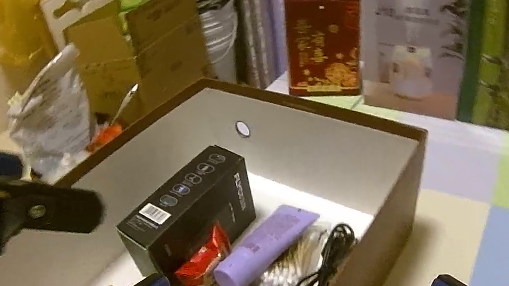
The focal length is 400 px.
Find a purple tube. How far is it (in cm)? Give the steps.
Position in the image: (249, 259)
Endpoints: (251, 232), (277, 258)
Apparent size = sqrt((277 - 251)**2 + (258 - 232)**2) = 37 px
True size ~ 3.1 cm
Depth = focal length * true size / apparent size = 400 * 3.1 / 37 = 33.5 cm
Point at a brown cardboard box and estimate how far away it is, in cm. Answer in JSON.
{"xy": [167, 55], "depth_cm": 111.9}
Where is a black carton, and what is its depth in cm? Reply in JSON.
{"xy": [169, 226], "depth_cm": 29.5}
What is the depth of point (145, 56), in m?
1.018
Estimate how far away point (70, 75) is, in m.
0.908
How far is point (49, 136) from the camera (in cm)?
91.1
